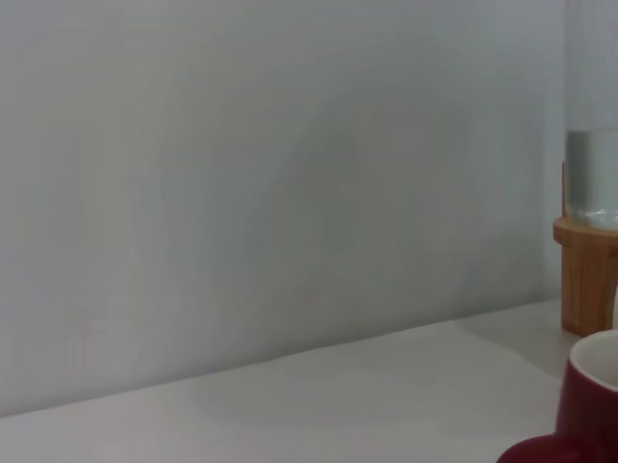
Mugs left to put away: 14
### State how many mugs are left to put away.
There are 14 mugs left to put away.

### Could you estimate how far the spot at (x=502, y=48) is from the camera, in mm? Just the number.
533

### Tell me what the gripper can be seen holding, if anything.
Nothing that can be seen

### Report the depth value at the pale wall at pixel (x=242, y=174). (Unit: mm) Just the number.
449

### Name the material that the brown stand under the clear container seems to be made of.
Wood

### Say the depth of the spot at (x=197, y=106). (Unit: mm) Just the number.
426

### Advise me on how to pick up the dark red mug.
Grip it gently and keep it upright

